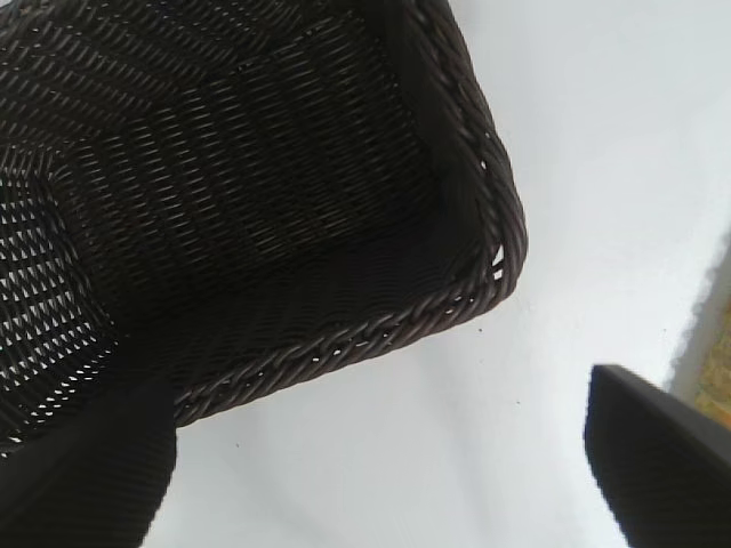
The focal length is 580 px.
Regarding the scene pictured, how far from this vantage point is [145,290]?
325 millimetres

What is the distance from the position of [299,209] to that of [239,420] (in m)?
0.124

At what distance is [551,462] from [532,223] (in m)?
0.125

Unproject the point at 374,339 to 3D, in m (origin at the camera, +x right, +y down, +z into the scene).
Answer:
(0.002, 0.029, 0.215)

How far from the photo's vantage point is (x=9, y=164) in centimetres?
28.7

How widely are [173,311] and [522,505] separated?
8.37 inches

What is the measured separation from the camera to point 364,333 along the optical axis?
21.5cm

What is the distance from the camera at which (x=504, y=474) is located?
1.016ft

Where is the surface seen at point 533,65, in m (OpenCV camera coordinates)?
(0.083, -0.099, 0.298)

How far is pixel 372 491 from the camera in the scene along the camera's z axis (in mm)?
320

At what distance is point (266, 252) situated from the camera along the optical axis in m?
0.316

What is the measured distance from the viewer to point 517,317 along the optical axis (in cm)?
30.5

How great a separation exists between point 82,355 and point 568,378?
24.7 cm

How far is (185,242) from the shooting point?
32.6 cm

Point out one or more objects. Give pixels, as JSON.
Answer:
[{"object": "bread", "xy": [717, 354]}]
